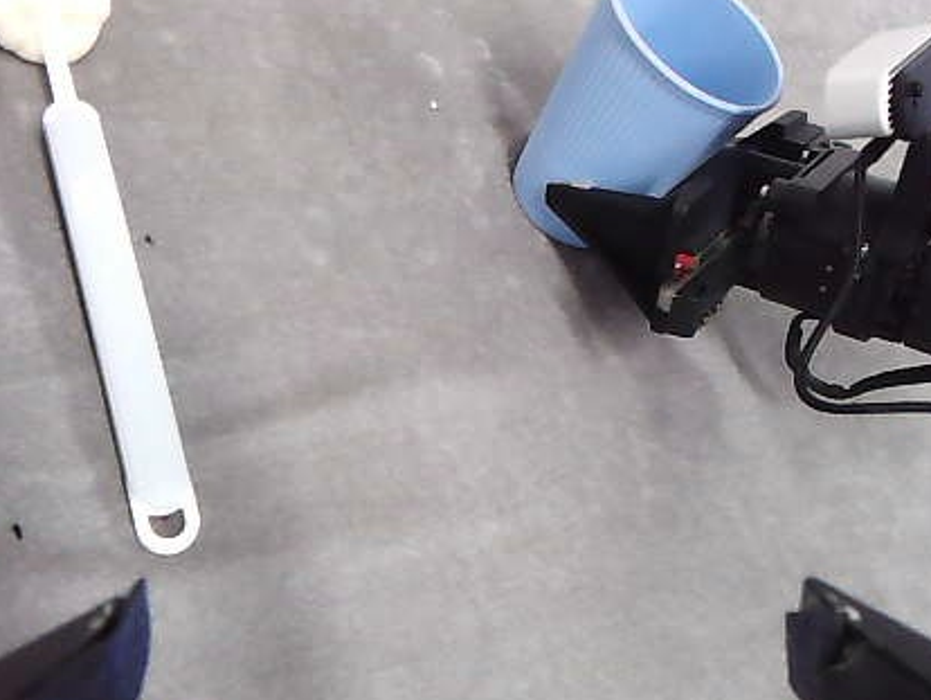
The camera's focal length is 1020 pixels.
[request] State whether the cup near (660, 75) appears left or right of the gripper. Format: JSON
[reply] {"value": "right"}
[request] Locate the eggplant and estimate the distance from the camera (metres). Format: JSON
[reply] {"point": null, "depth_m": null}
